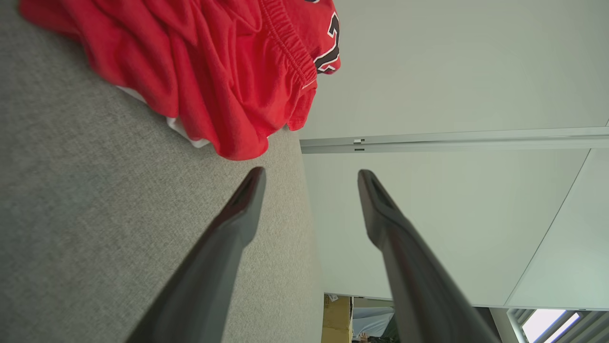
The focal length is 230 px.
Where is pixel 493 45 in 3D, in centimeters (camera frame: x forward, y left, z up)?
(51.1, -43.3, 27.1)

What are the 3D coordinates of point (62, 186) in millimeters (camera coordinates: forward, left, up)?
(83, 90, -8)

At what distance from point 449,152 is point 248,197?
781 millimetres

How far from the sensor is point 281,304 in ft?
0.954

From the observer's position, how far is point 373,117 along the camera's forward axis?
0.690 meters

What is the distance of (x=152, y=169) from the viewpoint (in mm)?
120

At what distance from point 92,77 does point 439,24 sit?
0.628 m

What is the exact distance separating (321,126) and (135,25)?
67.6 cm

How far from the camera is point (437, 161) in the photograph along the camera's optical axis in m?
0.735

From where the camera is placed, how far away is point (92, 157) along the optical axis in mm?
92

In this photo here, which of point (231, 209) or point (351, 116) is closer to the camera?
point (231, 209)

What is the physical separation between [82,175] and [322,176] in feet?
2.582

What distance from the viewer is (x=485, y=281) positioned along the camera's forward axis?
0.970 m

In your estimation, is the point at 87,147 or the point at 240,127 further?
the point at 240,127

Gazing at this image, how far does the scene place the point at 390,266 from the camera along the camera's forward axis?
7.5cm

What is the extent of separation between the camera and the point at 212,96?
118 millimetres

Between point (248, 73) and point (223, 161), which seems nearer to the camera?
point (248, 73)

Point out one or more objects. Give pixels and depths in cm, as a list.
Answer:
- garment (214, 72): 10.7 cm
